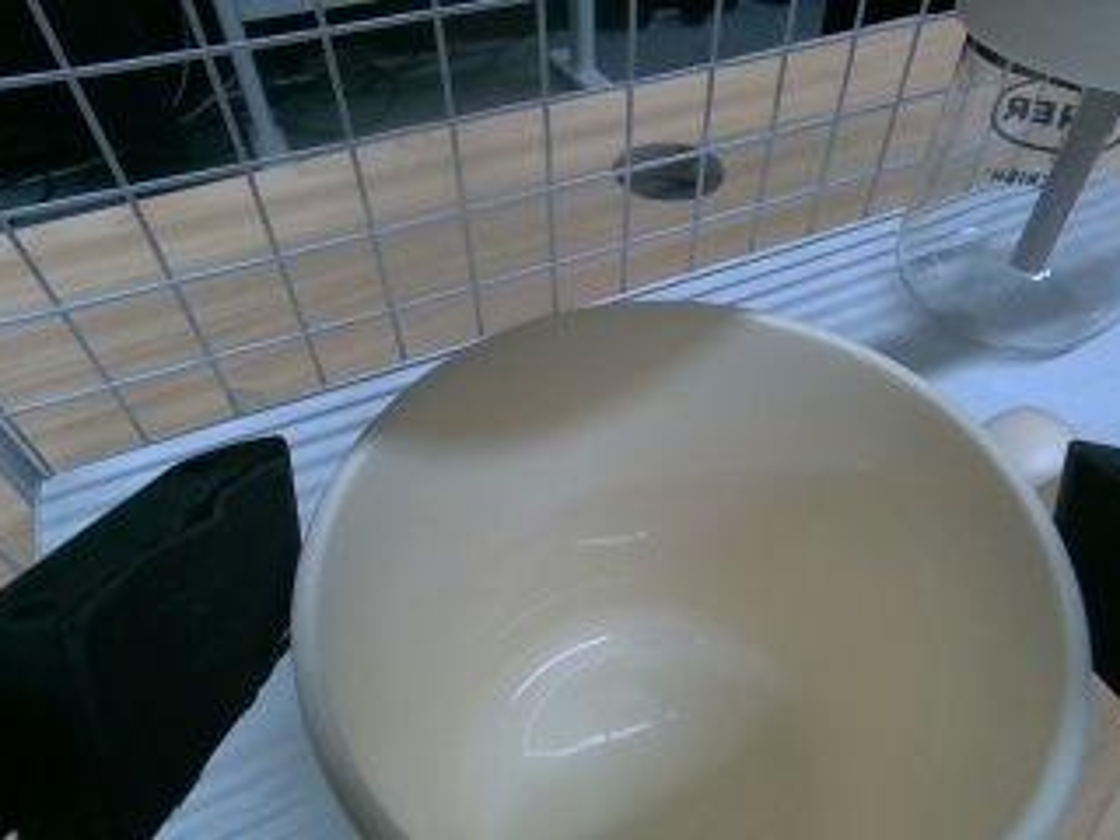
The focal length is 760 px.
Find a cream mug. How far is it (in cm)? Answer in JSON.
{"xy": [673, 579], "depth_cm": 11.6}
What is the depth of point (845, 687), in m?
0.10
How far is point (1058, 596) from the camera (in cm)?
7.3
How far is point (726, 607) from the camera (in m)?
0.11
